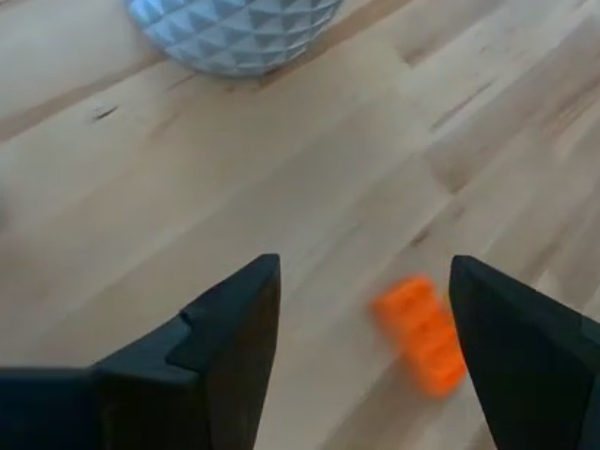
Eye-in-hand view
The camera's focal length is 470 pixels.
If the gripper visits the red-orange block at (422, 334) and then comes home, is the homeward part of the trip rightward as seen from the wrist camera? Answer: no
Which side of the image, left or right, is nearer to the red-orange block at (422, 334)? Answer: right
